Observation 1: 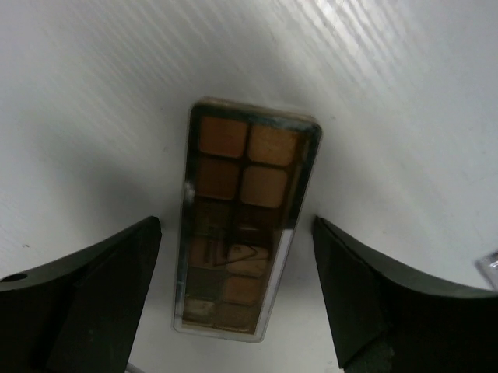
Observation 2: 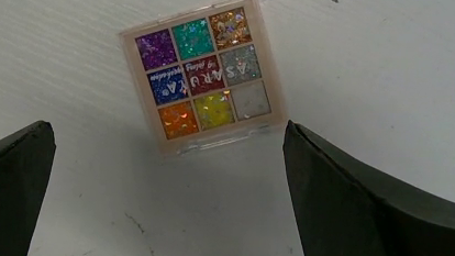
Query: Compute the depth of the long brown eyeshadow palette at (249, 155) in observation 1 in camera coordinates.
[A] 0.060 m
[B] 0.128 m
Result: [B]
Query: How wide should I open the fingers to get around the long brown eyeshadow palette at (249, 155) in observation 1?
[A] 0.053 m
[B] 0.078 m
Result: [A]
